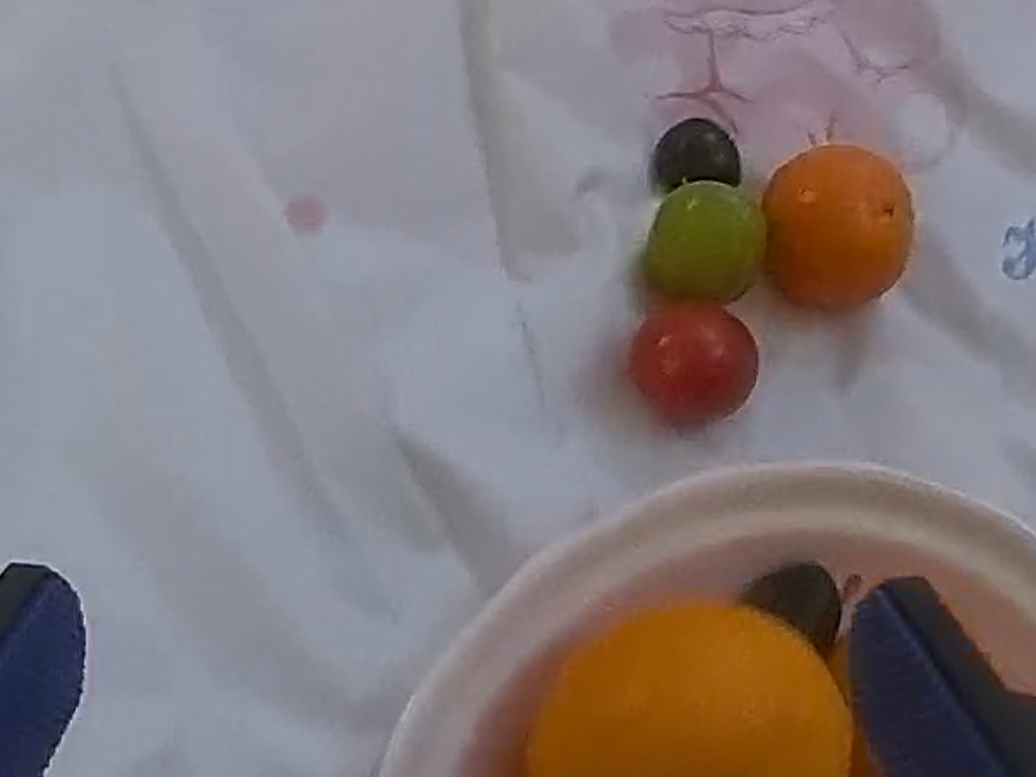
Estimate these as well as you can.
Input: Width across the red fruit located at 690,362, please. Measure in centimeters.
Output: 3.1
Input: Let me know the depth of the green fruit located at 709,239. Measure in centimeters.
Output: 25.3
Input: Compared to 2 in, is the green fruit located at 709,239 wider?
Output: no
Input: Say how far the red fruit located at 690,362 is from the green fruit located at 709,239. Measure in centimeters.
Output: 3.2
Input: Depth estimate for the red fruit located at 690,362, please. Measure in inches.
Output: 9.5
